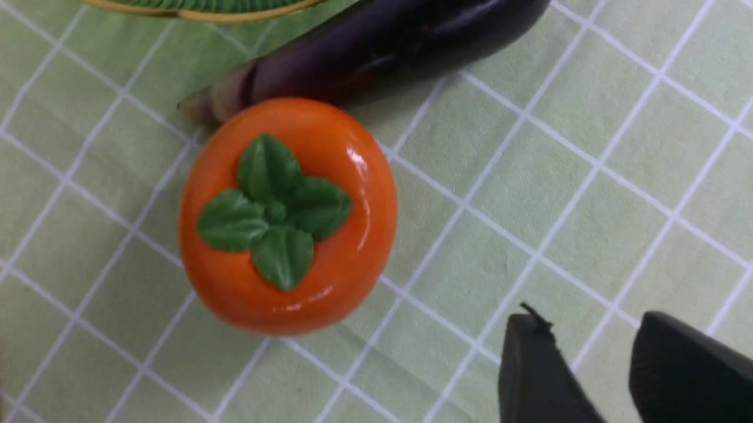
Q1. I need the 3D location of the eggplant in the camera's coordinate frame (x right, y down, z forward). What is it in cm?
A1. (-0.1, -6.0, 20.6)

Q2. Determine the 3D coordinates of the persimmon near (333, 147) in the camera frame, defined as x right, y down, z forward, and express them in cm.
A2. (-1.6, -2.4, 17.8)

